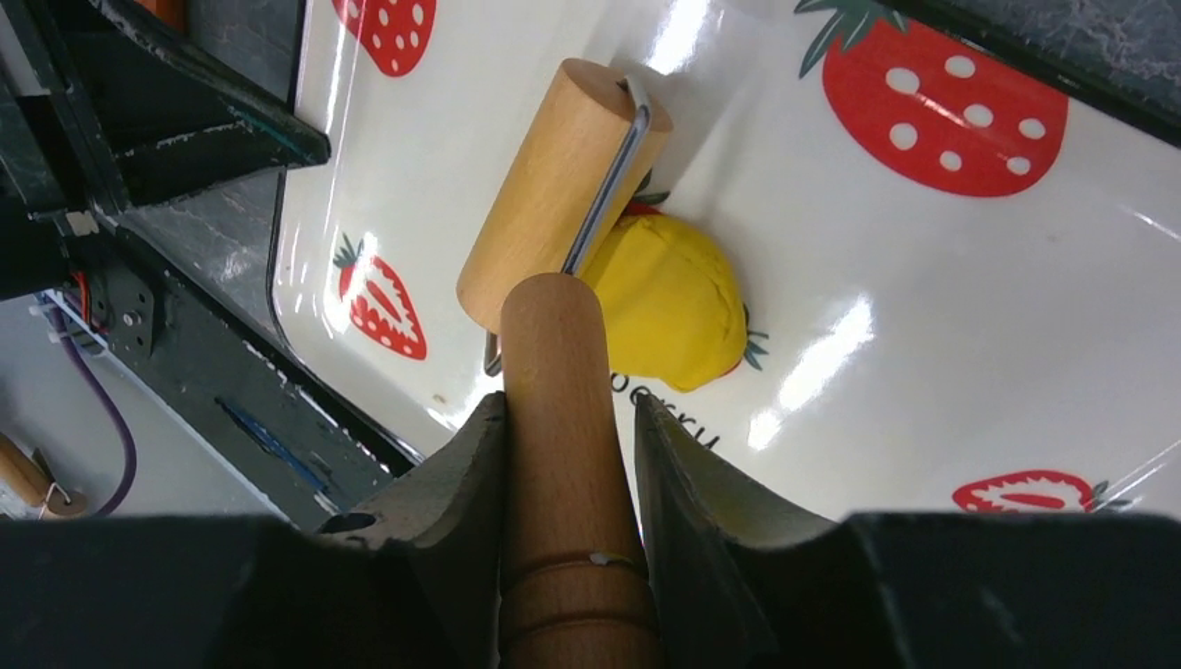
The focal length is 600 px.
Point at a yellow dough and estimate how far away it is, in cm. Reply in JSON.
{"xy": [658, 275], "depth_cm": 21.8}
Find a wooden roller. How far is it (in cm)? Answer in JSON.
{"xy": [588, 108], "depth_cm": 17.2}
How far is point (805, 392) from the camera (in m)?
0.217
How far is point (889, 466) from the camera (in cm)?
21.3
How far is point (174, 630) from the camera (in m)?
0.031
